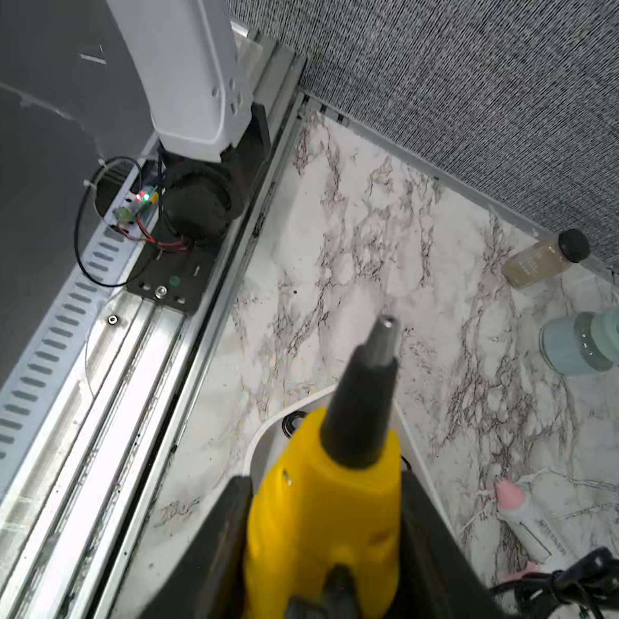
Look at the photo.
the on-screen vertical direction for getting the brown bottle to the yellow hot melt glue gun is down
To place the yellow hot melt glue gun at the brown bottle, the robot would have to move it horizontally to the right in the image.
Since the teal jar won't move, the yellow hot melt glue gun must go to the right in the image to meet it.
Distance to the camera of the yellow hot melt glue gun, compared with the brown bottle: closer.
